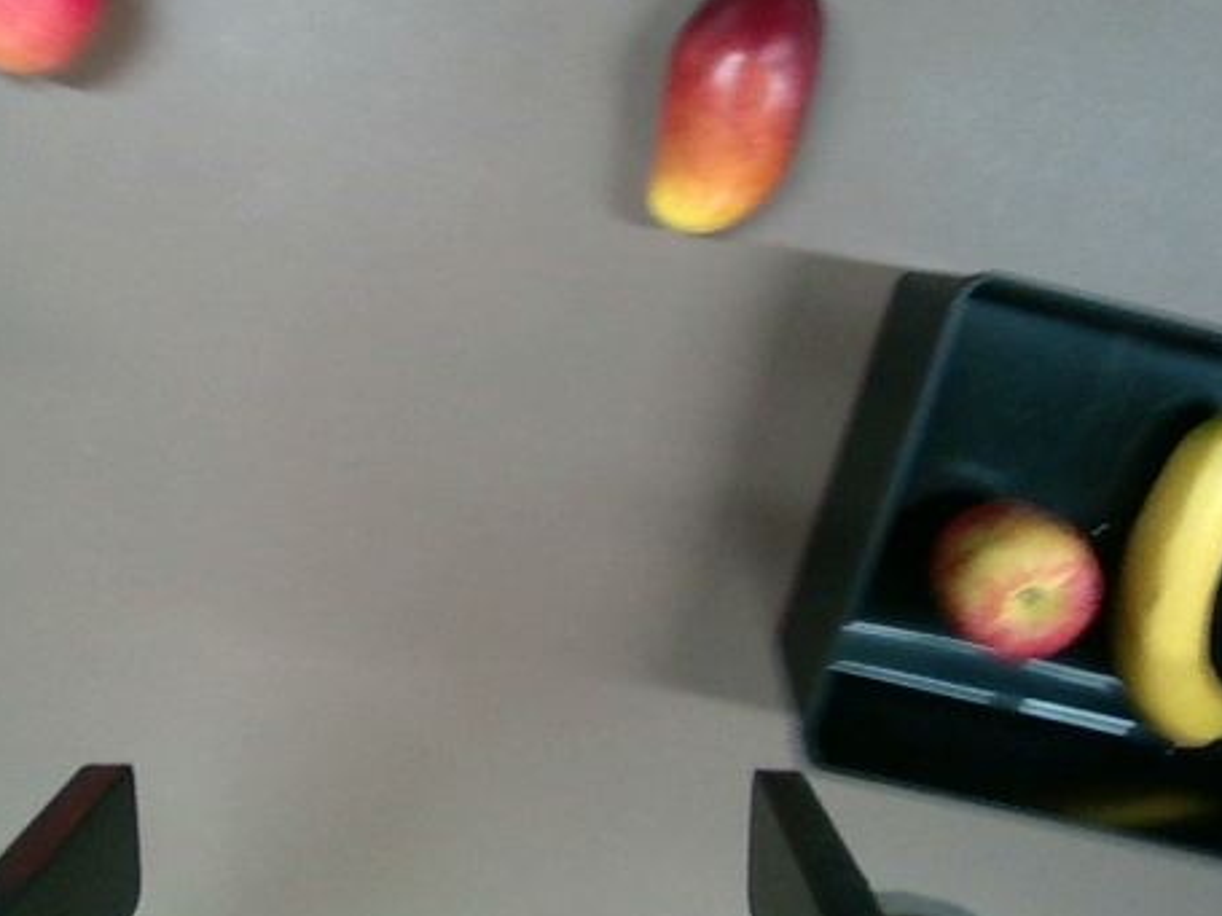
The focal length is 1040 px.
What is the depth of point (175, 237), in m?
0.53
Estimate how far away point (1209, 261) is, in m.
0.52
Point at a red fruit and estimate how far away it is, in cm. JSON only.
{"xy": [747, 55], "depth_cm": 44.7}
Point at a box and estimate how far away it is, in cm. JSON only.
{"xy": [1011, 385], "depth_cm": 53.9}
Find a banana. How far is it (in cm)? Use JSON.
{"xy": [1193, 511], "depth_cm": 51.2}
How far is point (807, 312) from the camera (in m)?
0.53
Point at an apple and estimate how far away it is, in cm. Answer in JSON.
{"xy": [1016, 573], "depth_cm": 49.2}
